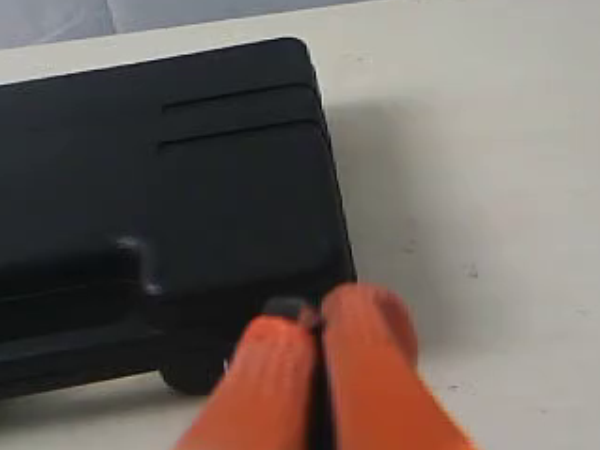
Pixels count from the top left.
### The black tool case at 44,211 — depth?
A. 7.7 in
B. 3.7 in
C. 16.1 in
C

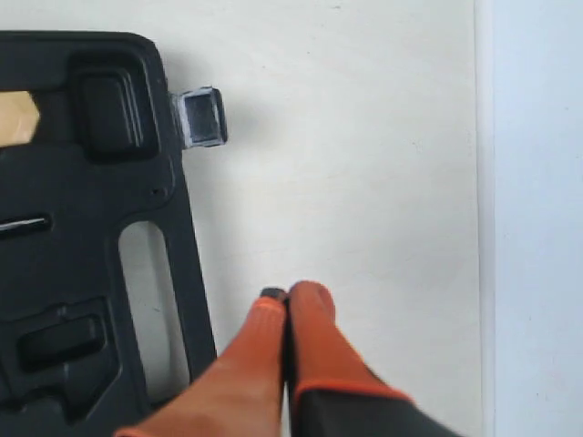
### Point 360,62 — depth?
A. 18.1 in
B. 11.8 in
B

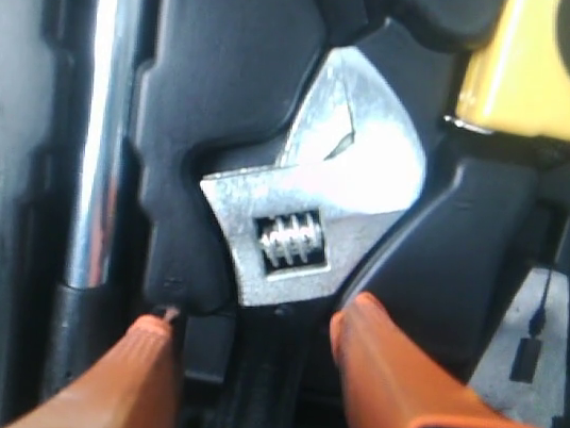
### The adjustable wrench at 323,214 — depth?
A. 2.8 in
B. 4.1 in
B

